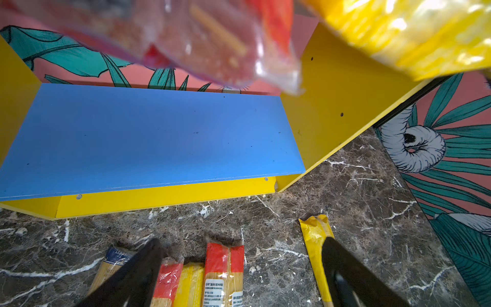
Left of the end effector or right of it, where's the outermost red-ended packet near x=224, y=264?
left
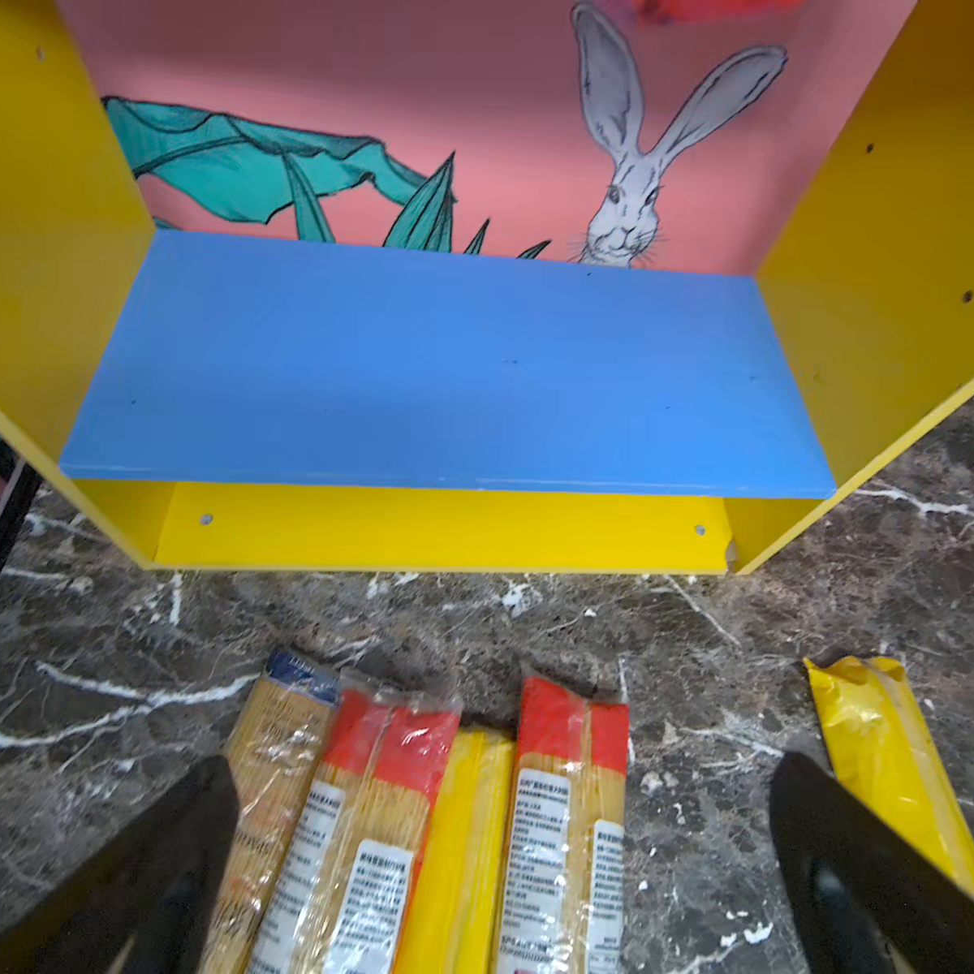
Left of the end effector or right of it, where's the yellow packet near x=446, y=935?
left
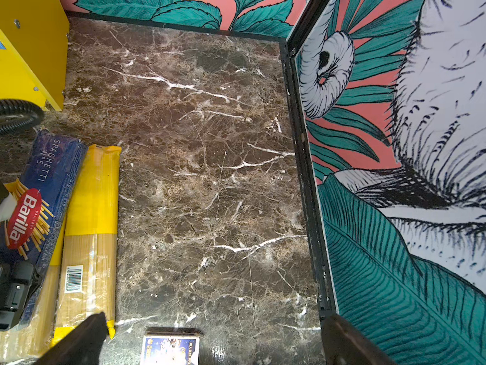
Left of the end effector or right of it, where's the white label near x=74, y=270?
left
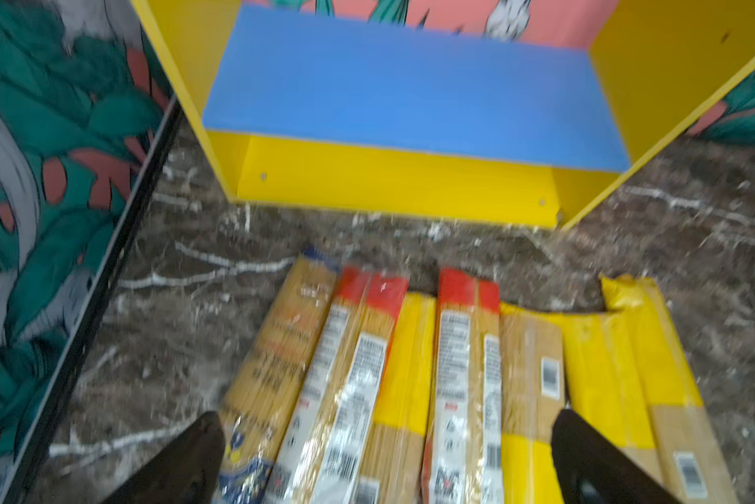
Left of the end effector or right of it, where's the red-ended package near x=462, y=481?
right
